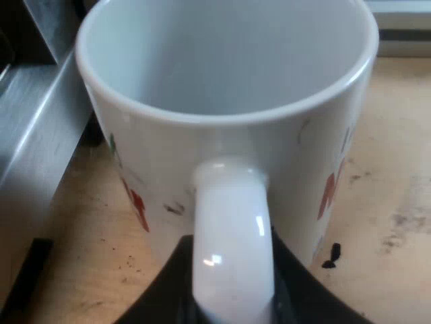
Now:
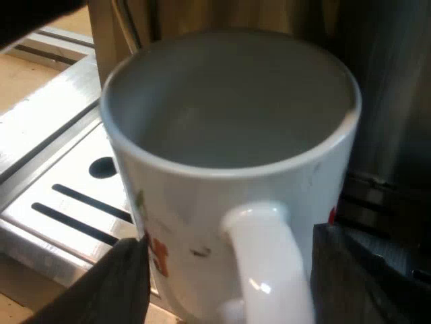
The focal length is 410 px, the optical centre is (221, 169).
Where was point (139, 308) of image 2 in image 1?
on the gripper
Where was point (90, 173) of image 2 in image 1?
out of view
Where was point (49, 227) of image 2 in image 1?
out of view
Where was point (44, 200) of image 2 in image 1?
out of view
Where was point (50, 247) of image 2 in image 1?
out of view
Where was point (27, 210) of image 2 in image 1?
out of view
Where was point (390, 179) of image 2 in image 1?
out of view
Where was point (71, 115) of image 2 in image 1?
out of view
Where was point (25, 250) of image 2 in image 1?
out of view
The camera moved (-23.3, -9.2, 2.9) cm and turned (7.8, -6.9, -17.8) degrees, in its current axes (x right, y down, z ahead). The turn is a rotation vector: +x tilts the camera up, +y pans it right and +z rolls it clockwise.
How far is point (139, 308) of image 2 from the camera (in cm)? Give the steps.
Match in image 1: it moves with the camera, so can't triangulate
Estimated depth ≈ 11.0 cm
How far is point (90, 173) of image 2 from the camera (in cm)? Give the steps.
Match in image 1: out of view, so can't triangulate
Estimated depth ≈ 24.8 cm
